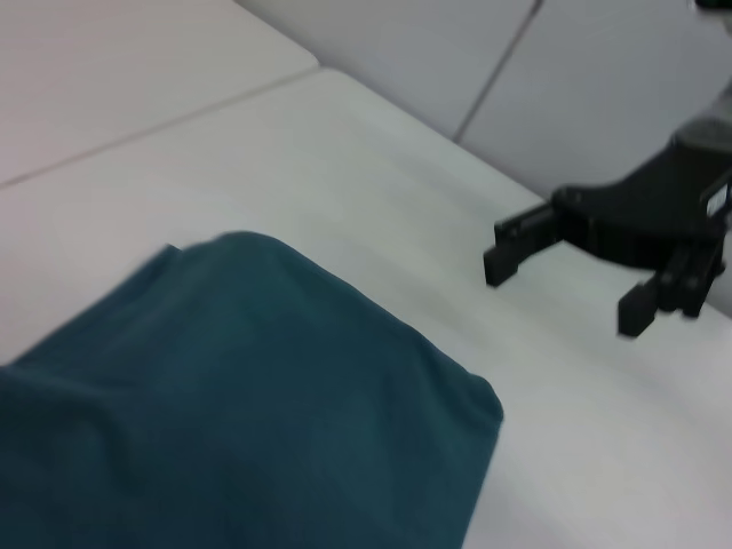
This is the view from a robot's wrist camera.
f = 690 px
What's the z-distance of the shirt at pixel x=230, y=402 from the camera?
~38.9 cm
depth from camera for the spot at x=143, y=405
~36.5 cm
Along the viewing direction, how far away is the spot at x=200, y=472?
~34.9 cm
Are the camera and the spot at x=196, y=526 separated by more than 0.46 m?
Nope
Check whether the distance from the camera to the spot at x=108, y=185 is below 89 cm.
Yep
